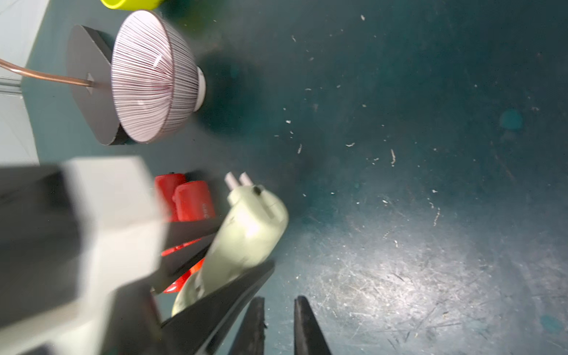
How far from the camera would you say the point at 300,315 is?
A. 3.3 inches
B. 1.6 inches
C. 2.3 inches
A

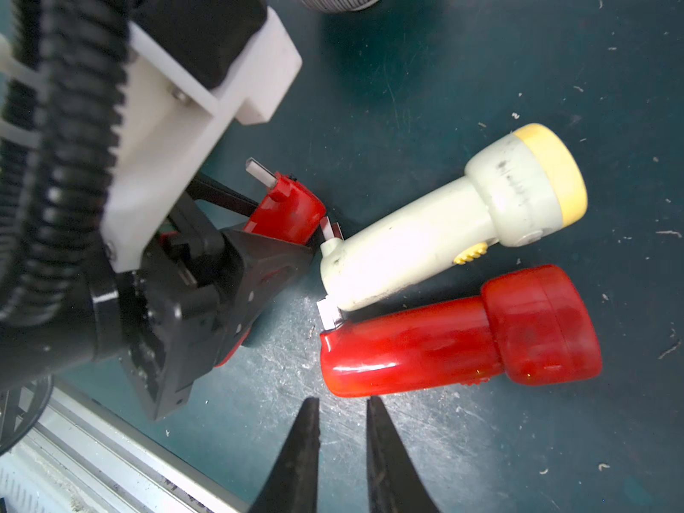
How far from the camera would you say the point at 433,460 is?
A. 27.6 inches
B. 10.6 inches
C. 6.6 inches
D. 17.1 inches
C

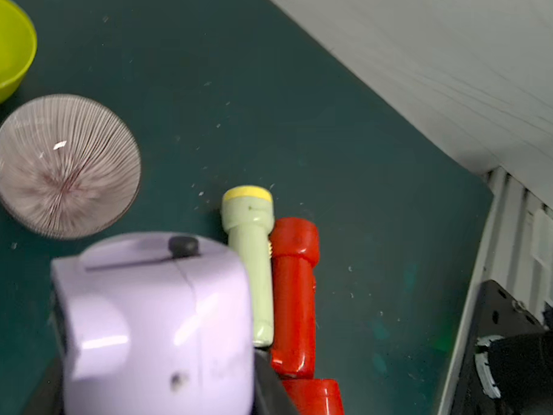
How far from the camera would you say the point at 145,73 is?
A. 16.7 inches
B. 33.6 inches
A

